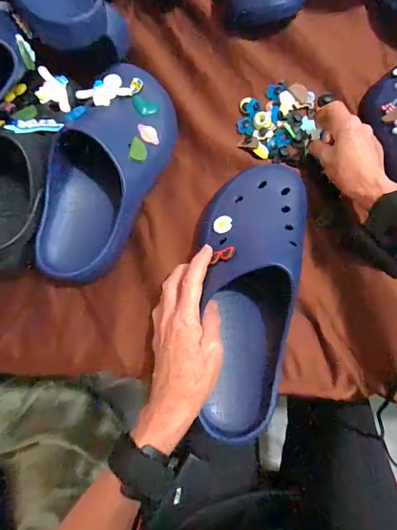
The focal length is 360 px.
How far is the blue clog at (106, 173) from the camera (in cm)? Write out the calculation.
Edge pixels: (148, 72), (44, 275)
Real size: about 26.4 cm
Size in the image = sqrt((148 - 44)^2 + (275 - 72)^2) = 228 px
Distance = focal length * real size / size in the image = 360 * 26.4 / 228 = 41.7 cm
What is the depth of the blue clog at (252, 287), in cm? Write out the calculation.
Edge pixels: (252, 167), (252, 439)
Real size: about 27.9 cm
Size in the image = 439 - 167 = 272 px
Distance = focal length * real size / size in the image = 360 * 27.9 / 272 = 36.9 cm
